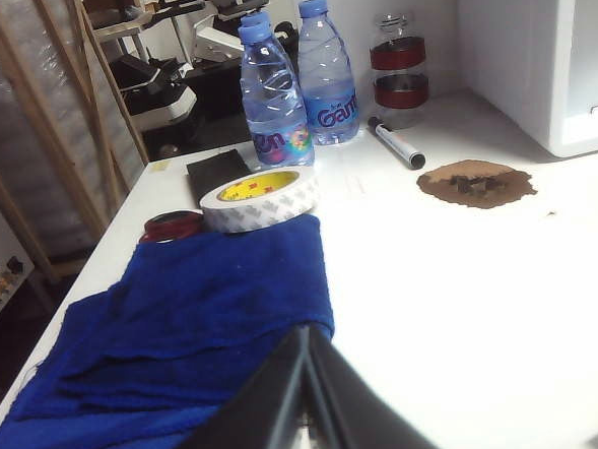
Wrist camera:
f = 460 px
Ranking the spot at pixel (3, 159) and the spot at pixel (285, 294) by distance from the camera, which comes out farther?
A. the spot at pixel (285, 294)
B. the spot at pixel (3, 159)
B
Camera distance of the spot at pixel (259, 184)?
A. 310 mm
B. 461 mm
B
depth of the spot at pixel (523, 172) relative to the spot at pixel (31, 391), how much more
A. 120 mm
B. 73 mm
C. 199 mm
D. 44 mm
A
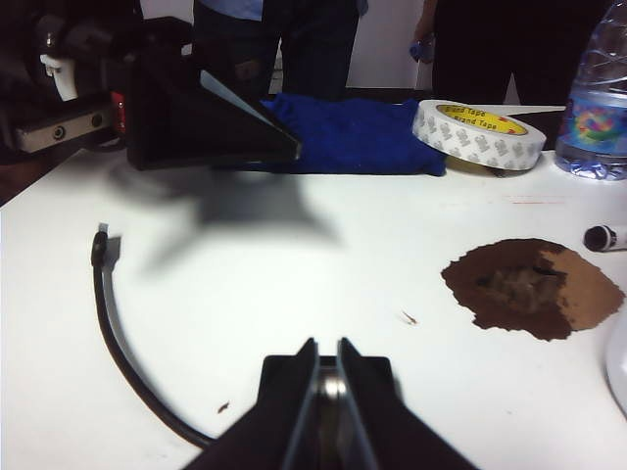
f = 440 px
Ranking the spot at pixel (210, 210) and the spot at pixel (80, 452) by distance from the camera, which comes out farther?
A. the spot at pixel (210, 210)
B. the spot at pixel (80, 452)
A
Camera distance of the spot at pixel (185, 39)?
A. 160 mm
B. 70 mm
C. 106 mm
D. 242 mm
D
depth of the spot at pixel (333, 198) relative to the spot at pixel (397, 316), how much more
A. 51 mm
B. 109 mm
B
